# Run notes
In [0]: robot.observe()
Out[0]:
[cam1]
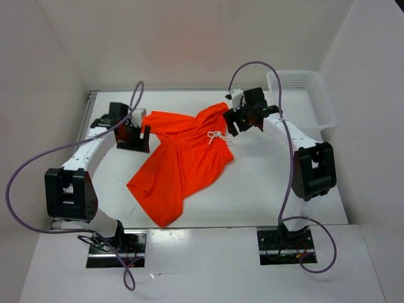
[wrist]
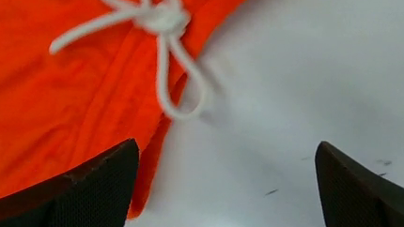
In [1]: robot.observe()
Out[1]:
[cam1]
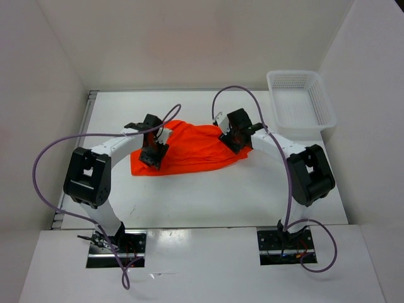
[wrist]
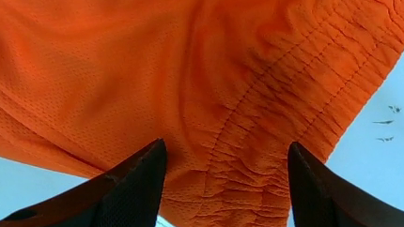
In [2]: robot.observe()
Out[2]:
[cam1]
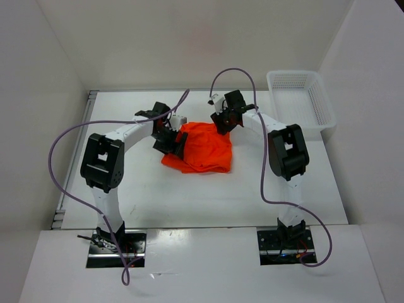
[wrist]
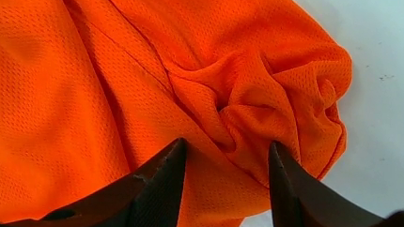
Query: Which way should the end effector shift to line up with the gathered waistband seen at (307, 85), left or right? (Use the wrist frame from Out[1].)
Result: right
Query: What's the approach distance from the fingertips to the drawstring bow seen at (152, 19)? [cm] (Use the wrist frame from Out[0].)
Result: 10.6
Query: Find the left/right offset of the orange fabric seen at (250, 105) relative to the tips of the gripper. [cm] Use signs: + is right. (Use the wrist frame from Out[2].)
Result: 1.0
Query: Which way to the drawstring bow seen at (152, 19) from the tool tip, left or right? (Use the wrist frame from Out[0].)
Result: left
